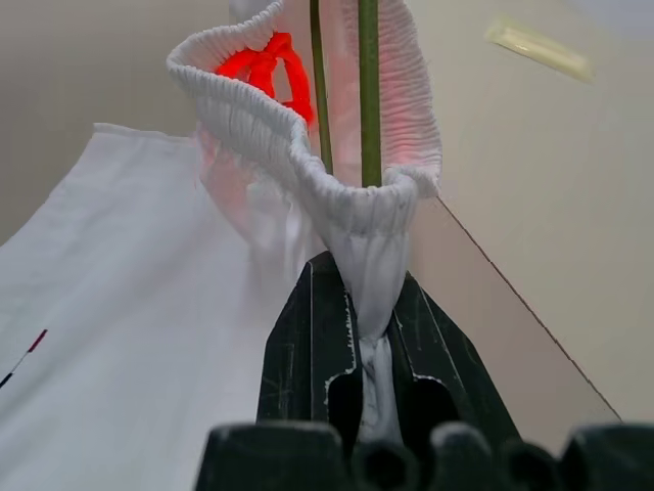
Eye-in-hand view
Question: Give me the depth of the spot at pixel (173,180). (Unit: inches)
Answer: 10.5 in

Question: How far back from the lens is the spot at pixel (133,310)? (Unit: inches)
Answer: 8.8 in

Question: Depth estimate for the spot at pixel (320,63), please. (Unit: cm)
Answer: 12.6 cm

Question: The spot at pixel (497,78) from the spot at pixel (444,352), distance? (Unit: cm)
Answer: 44.9 cm

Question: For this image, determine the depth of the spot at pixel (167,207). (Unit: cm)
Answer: 25.6 cm

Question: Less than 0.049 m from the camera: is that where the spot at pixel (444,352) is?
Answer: nope

